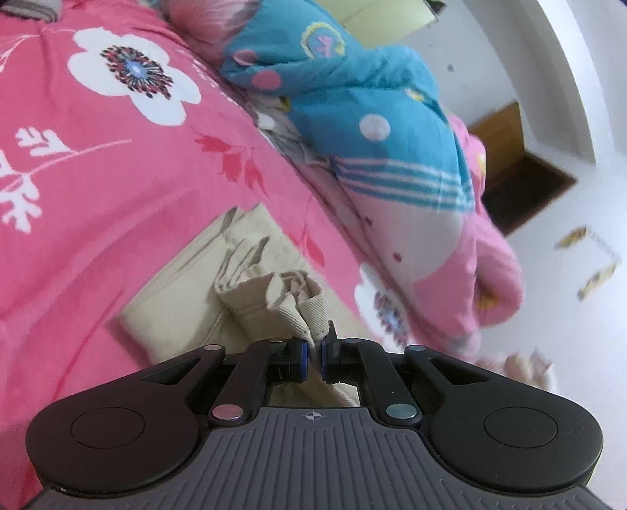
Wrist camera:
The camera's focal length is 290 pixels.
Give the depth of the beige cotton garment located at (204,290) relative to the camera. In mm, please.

The depth is 177 millimeters.

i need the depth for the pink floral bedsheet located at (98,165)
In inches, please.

Maybe 6.9 inches.

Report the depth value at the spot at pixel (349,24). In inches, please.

Around 61.9 inches.

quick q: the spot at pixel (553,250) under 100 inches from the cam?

yes

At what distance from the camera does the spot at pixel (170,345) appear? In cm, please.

It's 13.9 centimeters away.

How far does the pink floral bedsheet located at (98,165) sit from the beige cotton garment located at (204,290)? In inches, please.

Roughly 5.3 inches.

